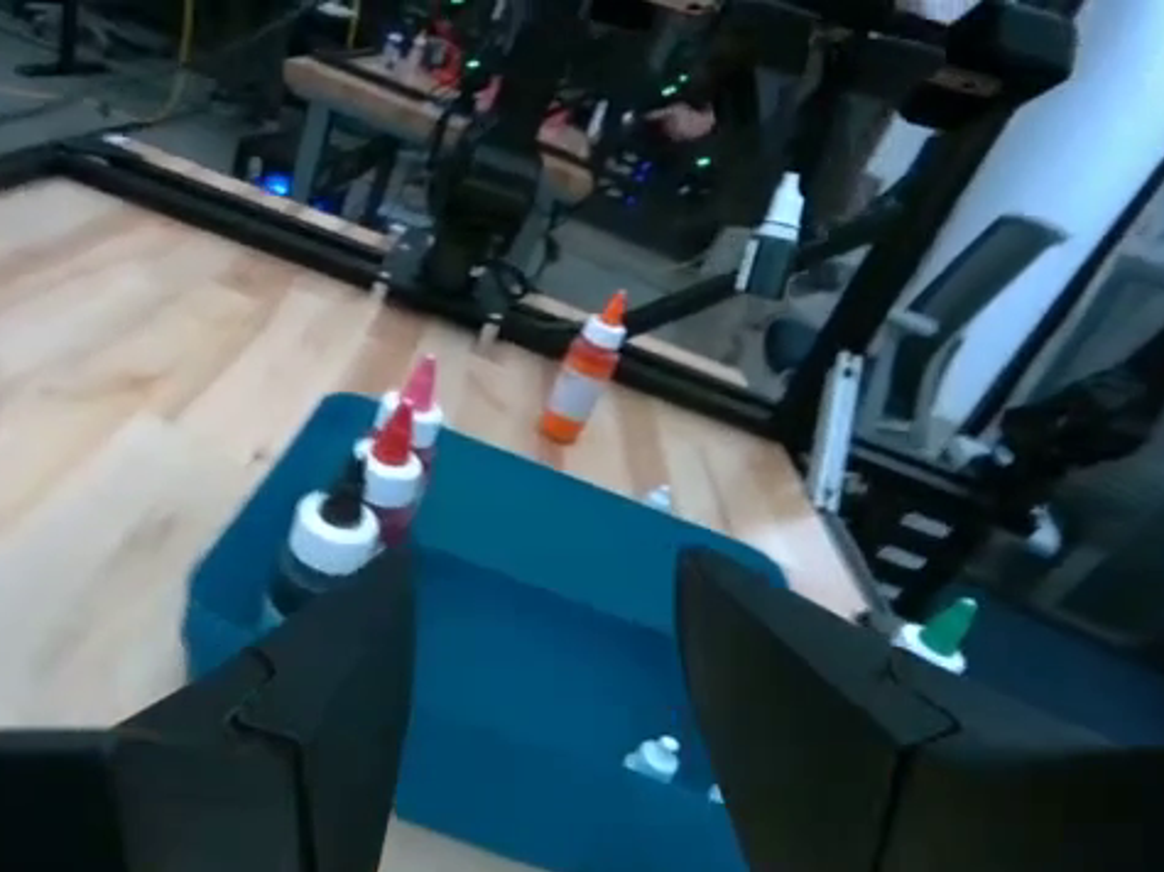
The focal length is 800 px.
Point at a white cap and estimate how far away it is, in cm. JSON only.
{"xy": [336, 549], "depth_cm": 26.1}
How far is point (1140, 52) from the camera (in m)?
2.59
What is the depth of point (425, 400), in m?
0.35
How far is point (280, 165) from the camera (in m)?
2.66
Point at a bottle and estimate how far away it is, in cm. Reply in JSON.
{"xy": [591, 356], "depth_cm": 58.2}
